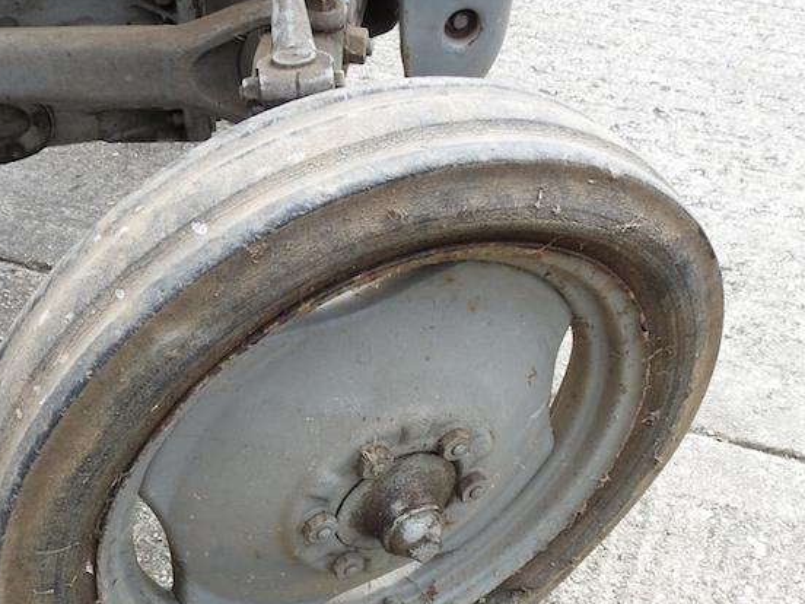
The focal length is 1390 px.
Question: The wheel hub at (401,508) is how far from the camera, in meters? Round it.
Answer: approximately 1.05 m

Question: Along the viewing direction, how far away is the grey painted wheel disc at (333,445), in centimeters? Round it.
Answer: approximately 101 cm

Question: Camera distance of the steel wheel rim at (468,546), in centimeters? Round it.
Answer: approximately 121 cm

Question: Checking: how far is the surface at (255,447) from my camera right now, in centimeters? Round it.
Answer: approximately 99 cm

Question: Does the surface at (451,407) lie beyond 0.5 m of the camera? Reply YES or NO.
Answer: YES

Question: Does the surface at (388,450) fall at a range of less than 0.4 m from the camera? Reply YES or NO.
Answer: NO

